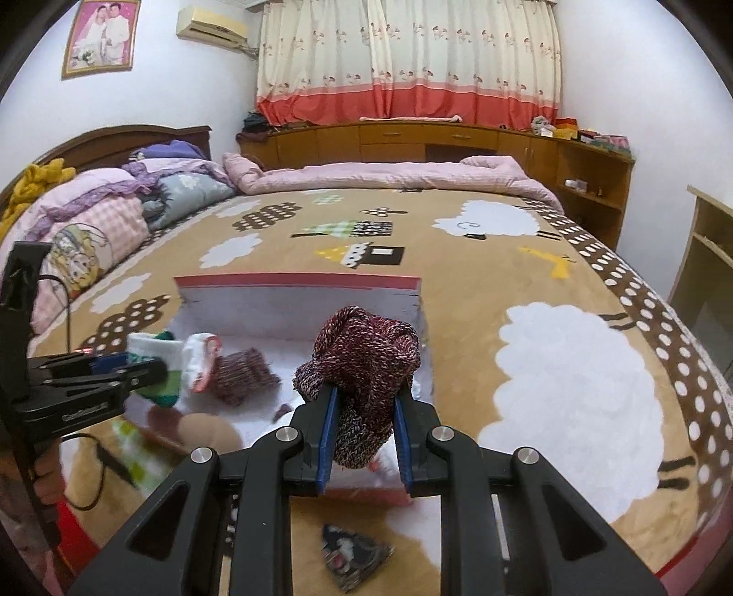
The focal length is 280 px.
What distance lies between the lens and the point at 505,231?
0.59m

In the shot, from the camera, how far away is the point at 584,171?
1.42 m

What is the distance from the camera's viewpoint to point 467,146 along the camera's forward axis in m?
1.92

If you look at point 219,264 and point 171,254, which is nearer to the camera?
point 219,264

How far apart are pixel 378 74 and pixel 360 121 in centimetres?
55.5

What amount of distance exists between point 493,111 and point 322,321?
107.08 inches

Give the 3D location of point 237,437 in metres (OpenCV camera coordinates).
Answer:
(-0.109, 0.109, 0.201)

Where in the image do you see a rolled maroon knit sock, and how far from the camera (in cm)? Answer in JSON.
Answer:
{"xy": [366, 366], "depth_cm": 10.7}

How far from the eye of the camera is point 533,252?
1.601ft

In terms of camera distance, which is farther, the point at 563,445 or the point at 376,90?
the point at 376,90

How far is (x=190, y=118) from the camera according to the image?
147.9cm

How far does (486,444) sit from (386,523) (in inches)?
4.03

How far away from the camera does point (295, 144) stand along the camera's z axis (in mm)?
2141

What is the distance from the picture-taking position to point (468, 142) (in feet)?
6.23

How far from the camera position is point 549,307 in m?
0.34

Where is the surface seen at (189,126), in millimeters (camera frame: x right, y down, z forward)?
(-1350, -1385, 1496)

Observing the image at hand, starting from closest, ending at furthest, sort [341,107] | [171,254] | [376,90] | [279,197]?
[171,254] → [279,197] → [376,90] → [341,107]

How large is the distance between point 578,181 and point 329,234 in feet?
6.43
